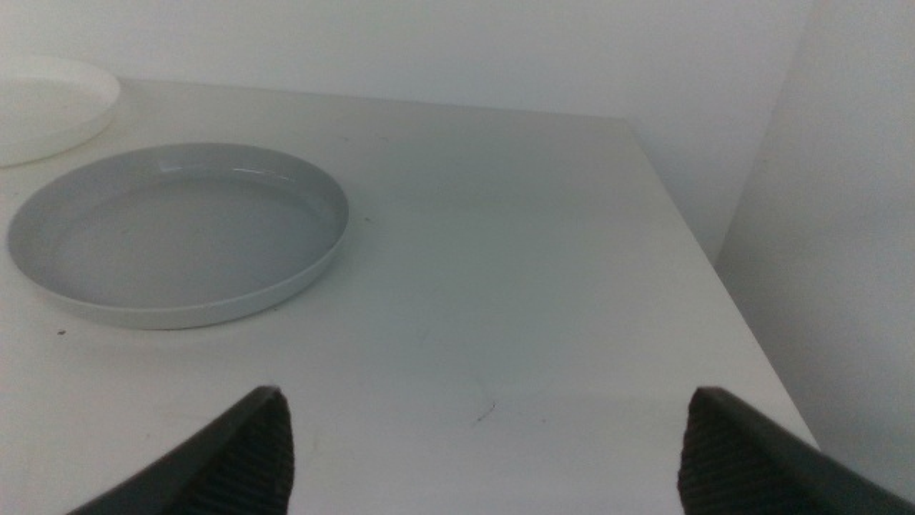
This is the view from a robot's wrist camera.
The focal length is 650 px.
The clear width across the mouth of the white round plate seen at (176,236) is 18.4 cm.
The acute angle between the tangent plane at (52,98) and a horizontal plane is 1 degree.
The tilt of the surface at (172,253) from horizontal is 2 degrees.
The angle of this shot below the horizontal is 35 degrees.
